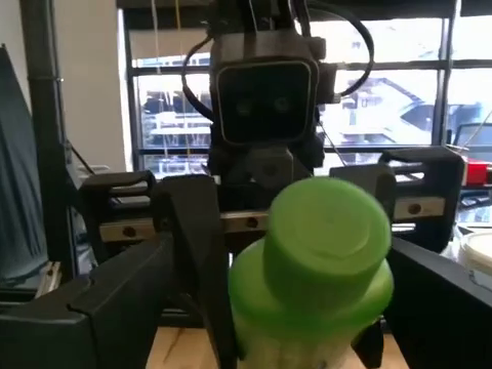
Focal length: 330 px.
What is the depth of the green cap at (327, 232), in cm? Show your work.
True span ≈ 2.6 cm
Endpoints: (323, 311), (330, 179)
Span in pixels = √((330 - 323)² + (311 - 179)²) = 132 px
Distance = focal length × true span / span in pixels = 330 × 2.6 / 132 = 6.5 cm
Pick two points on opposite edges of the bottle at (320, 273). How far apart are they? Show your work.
True span ≈ 3.6 cm
Endpoints: (230, 273), (390, 273)
Span in pixels = 390 - 230 = 160 px
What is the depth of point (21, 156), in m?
2.523
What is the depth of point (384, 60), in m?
3.279
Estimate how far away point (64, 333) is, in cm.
5.0
